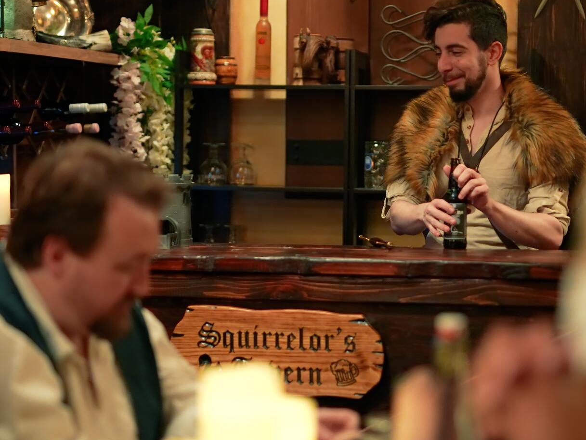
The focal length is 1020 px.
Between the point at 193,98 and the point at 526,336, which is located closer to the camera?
the point at 526,336

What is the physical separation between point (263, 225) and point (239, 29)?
1.10 m

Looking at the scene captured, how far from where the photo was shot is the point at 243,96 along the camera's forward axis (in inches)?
227

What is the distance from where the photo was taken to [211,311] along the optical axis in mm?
3106

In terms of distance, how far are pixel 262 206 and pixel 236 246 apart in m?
2.22

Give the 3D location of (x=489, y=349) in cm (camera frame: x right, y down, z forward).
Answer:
(14, 9, 70)

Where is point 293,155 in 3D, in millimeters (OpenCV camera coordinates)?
(6, -353, 5639)

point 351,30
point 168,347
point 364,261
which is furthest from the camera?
point 351,30

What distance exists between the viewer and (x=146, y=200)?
5.50ft

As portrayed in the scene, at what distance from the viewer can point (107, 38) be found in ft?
16.7

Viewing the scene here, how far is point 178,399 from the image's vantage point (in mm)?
2049

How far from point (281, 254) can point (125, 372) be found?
1290mm

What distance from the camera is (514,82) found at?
4.10m

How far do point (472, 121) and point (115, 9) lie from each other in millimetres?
2483

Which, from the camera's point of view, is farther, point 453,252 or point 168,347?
point 453,252

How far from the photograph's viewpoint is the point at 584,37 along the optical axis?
202 inches

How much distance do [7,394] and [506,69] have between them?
321cm

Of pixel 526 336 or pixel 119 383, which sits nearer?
pixel 526 336

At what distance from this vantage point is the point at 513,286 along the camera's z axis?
296 centimetres

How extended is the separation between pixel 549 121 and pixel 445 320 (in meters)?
2.99

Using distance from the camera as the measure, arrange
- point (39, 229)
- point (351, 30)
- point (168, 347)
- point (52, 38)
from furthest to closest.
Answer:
point (351, 30)
point (52, 38)
point (168, 347)
point (39, 229)

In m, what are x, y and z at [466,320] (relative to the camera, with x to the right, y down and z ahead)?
(0.50, 0.29, 2.93)

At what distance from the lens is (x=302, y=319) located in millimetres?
3049
